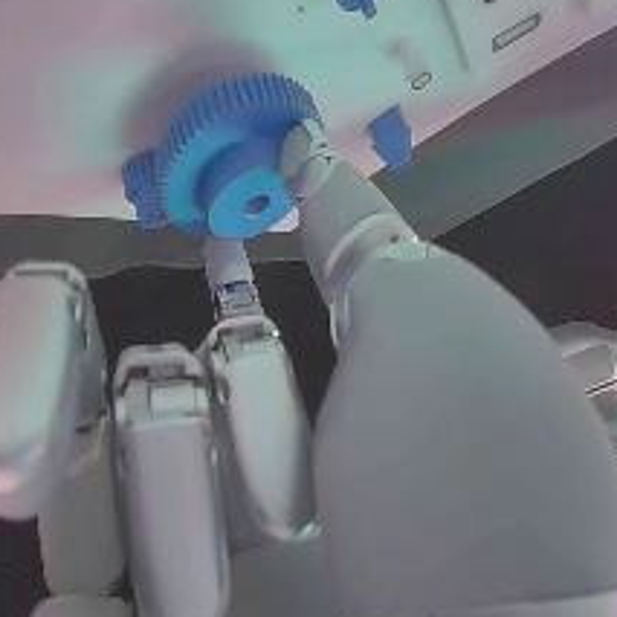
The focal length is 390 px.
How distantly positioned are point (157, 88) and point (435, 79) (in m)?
0.138

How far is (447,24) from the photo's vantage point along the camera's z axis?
0.141 metres

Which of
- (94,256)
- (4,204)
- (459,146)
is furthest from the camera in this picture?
(459,146)

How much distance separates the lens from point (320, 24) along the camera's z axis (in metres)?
0.122

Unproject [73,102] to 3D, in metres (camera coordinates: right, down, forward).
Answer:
(-0.076, -0.052, 0.106)

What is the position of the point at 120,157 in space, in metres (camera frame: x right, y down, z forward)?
(-0.077, -0.048, 0.144)

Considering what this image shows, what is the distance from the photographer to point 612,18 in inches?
6.34

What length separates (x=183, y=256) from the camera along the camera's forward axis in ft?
0.853

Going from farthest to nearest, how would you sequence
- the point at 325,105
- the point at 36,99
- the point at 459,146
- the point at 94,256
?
1. the point at 459,146
2. the point at 94,256
3. the point at 325,105
4. the point at 36,99

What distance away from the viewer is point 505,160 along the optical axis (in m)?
0.373

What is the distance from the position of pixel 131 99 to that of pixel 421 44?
119mm

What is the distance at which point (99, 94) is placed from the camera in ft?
0.358

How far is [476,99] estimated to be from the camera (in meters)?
0.217

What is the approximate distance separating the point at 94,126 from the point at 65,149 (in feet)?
0.048

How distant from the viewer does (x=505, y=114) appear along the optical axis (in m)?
0.255

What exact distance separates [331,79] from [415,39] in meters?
0.039

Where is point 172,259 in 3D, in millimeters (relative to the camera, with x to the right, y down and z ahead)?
(-94, -27, 260)

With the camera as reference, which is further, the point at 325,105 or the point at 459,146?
the point at 459,146

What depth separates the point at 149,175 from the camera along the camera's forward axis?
0.469ft

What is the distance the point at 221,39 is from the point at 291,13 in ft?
0.077

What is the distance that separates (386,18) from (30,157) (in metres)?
0.138

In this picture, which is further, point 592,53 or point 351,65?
point 592,53
